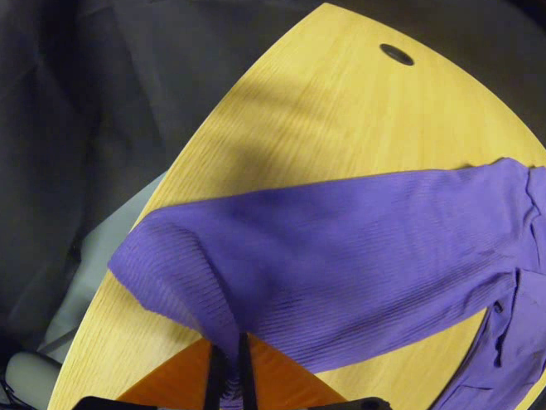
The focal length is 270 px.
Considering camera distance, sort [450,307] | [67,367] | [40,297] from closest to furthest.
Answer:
1. [67,367]
2. [450,307]
3. [40,297]

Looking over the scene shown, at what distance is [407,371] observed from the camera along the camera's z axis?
150 mm

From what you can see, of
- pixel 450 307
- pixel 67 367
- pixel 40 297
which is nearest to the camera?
pixel 67 367

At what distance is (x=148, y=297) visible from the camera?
129 millimetres

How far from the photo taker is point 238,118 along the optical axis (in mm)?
190

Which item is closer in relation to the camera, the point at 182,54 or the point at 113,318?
the point at 113,318

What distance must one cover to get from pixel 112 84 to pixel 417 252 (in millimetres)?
629

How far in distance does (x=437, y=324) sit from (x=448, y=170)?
0.513 ft

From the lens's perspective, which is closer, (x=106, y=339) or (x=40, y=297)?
(x=106, y=339)

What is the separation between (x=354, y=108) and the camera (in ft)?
0.71

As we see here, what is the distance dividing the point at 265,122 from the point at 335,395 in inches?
7.64

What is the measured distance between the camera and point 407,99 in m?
0.24

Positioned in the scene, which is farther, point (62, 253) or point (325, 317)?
point (62, 253)

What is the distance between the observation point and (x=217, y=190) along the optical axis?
0.17m

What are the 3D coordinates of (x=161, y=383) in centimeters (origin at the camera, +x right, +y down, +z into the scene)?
(-4.0, 7.7, 7.3)

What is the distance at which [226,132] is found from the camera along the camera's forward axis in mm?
184

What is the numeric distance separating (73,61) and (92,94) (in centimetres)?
11.4

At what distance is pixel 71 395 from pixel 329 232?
0.745ft

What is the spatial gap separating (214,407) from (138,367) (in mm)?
92

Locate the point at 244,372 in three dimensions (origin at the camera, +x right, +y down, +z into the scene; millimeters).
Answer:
(-9, 79, 91)

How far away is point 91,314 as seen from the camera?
0.406 feet

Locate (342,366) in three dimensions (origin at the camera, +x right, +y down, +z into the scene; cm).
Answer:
(5.2, 11.7, 14.1)

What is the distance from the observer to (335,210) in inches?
6.86
